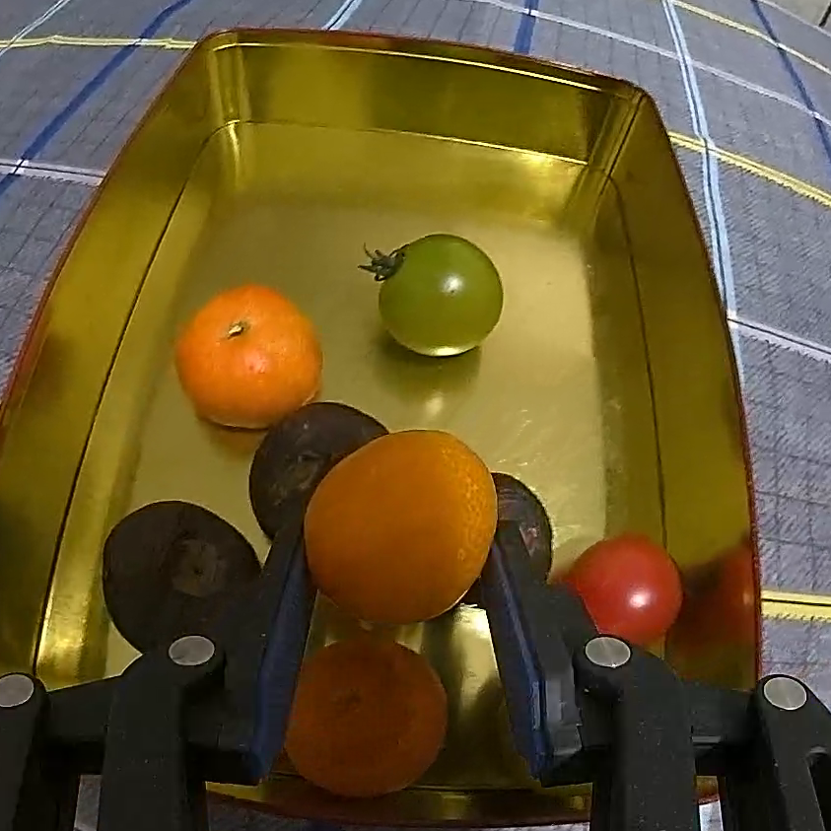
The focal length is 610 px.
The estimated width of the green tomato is 3.7 cm.
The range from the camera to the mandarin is 15.2 cm.
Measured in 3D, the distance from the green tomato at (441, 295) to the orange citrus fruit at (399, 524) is 8.5 cm.
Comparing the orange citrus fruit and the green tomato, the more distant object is the green tomato.
